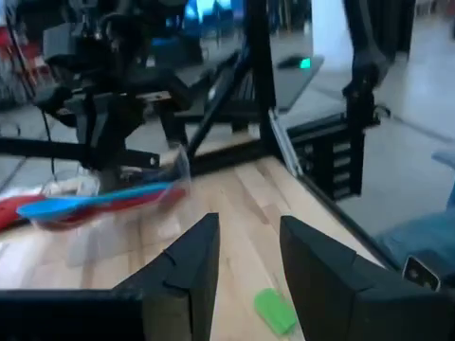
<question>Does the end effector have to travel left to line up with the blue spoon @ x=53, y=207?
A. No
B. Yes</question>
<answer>B</answer>
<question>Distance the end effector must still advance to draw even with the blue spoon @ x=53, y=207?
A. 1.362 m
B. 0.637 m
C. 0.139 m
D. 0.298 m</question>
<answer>D</answer>
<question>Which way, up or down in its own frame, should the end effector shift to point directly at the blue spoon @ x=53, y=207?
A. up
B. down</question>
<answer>B</answer>
